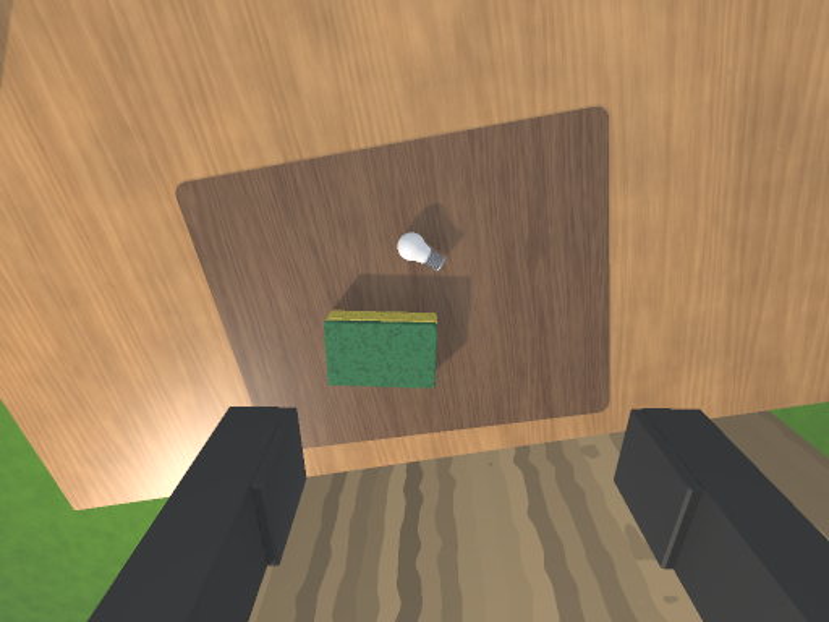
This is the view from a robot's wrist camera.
the sponge less than 0.1m from the end effector fingertips
Options: No | Yes
Answer: No
How far in the gripper's pointing direction does the spot at (222, 350) lie beyond the fingertips?
Options: 0.275m | 0.579m | 0.131m | 0.062m
Answer: 0.275m
What distance lies between the bulb and the tips of the gripper?
Options: 0.255m | 0.455m
Answer: 0.255m
What's the along-axis gap between the gripper tips and the spot at (418, 41)?
Options: 0.281m | 0.684m | 0.180m | 0.438m
Answer: 0.281m
